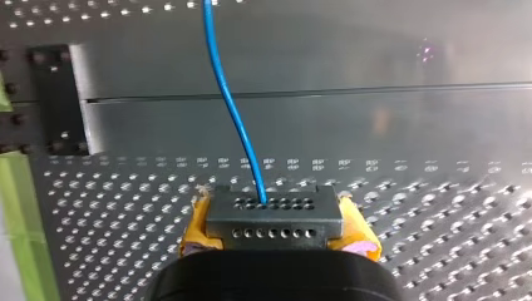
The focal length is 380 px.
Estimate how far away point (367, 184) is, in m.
0.28
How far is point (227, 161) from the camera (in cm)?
31.4
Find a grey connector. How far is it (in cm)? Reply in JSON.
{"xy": [274, 217], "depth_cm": 11.8}
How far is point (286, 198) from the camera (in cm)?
12.8
